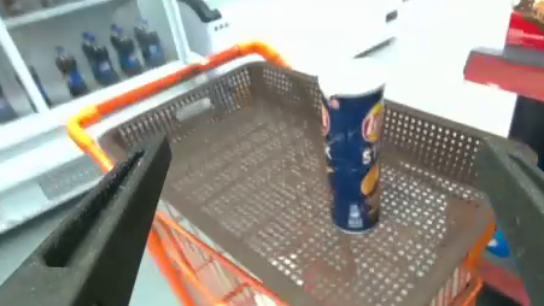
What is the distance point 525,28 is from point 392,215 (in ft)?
1.16

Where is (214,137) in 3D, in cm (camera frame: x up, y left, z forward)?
(2.6, 10.3, 71.3)

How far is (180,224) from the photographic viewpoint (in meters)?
0.50

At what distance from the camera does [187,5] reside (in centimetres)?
180.0

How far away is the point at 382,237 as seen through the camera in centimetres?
48.7

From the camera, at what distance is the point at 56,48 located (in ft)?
5.33

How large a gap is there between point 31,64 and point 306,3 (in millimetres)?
1239

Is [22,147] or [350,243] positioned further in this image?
[22,147]

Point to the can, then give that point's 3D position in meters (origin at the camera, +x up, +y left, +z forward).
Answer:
(355, 156), at (-0.004, -0.089, 0.429)

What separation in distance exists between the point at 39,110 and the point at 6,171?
0.26 m

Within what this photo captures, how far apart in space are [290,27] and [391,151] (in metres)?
1.52

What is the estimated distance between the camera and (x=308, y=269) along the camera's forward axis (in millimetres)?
469

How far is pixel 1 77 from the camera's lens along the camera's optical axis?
1.53 meters

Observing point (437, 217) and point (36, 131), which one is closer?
point (437, 217)

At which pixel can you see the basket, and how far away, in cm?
(218, 190), 60.7 cm

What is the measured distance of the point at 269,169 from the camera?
2.061ft

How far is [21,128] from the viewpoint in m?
1.53

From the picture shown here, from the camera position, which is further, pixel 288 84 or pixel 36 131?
pixel 36 131

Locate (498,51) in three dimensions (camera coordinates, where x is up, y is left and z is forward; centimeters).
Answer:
(15.3, -33.9, 59.1)
